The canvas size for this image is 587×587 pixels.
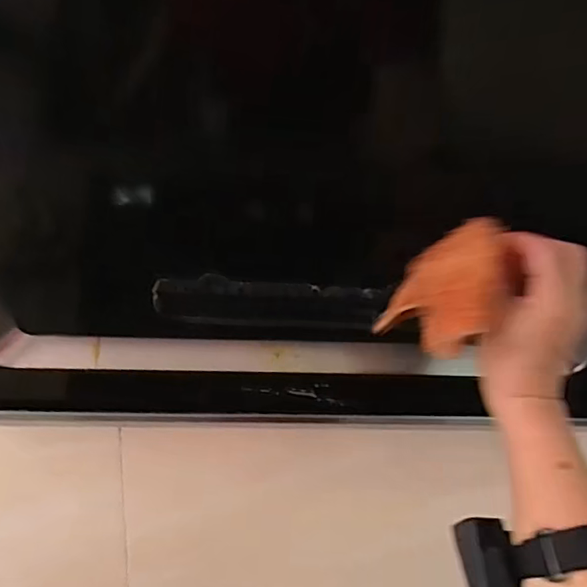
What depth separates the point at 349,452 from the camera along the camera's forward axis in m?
0.692

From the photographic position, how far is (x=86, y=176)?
96.1 centimetres

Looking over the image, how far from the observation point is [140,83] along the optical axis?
923 mm

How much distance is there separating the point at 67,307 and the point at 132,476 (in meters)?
0.416

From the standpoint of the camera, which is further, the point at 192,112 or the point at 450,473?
the point at 192,112

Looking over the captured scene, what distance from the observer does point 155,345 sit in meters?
0.509

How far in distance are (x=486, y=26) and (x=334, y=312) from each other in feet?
1.283

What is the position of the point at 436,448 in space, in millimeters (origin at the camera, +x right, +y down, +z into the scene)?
(177, 193, 654)

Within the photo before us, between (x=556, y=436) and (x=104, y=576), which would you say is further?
(x=104, y=576)

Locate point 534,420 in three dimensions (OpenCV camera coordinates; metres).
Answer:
(0.157, 0.082, 0.343)

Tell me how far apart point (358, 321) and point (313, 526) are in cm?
40.6

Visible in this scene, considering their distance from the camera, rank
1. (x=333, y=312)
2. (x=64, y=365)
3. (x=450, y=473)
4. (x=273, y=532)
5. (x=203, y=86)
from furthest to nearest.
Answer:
(x=203, y=86)
(x=273, y=532)
(x=450, y=473)
(x=64, y=365)
(x=333, y=312)

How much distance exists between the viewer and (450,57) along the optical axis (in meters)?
0.648

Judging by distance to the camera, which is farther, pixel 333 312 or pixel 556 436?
pixel 333 312

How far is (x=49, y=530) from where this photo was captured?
690 mm

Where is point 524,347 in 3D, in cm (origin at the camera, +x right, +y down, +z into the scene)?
(15.4, 3.6, 35.0)

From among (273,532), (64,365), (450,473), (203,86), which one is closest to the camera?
(64,365)

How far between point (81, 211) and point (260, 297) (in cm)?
65.2

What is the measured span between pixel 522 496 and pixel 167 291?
29.9 cm

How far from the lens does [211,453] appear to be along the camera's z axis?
2.245ft

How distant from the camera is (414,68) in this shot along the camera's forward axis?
2.300 ft

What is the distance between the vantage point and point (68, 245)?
3.132 feet

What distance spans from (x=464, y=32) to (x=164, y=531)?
2.377ft
